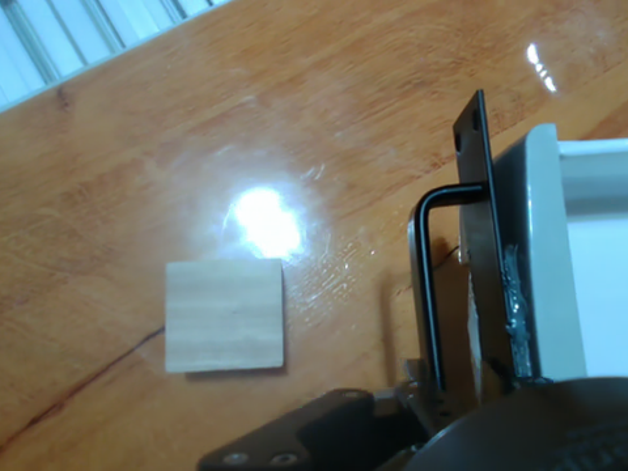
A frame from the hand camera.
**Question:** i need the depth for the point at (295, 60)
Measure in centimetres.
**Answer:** 39.8

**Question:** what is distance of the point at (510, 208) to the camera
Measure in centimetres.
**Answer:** 21.0

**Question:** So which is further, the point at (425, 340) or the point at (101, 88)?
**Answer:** point at (101, 88)

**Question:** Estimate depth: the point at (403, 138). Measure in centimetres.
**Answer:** 39.4

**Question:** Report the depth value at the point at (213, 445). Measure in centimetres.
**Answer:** 36.4

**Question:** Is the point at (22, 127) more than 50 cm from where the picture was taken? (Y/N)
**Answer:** N

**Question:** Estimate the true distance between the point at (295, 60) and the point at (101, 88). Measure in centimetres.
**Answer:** 12.5

